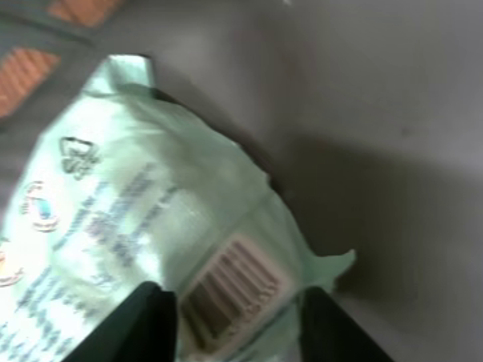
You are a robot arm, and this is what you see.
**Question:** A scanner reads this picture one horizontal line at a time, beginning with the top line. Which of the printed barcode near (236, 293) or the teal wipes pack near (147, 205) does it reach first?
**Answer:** the teal wipes pack

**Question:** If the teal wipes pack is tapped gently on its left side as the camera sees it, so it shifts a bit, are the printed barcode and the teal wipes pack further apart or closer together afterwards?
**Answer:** closer together

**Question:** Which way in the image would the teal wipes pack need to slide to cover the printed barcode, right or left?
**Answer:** right

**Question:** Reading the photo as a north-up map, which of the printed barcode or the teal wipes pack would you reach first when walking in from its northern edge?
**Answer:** the teal wipes pack

